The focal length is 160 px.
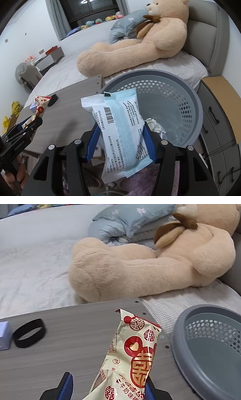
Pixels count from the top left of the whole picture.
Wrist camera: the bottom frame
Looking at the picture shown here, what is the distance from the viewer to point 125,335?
0.12m

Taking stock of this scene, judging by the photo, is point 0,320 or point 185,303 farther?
point 185,303

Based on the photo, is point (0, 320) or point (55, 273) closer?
point (0, 320)

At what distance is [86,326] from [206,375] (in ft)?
0.72

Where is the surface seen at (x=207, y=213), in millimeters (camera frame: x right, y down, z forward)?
(459, -489, 684)

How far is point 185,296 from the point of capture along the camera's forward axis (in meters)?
0.66

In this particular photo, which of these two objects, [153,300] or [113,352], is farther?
[153,300]

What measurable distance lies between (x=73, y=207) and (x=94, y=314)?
5.285 feet

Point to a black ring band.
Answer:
(29, 333)

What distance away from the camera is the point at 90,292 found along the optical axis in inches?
17.96

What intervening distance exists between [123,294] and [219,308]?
0.28 meters

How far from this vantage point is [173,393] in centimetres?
18.8

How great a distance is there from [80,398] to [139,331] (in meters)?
0.13

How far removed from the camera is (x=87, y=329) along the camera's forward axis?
0.944ft

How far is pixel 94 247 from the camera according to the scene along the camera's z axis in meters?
0.69

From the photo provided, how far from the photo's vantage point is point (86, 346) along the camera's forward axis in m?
0.25

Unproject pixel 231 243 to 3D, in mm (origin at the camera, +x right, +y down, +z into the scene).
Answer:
(498, -292, 581)

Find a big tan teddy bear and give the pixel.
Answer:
(159, 258)

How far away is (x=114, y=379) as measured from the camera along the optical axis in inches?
3.87
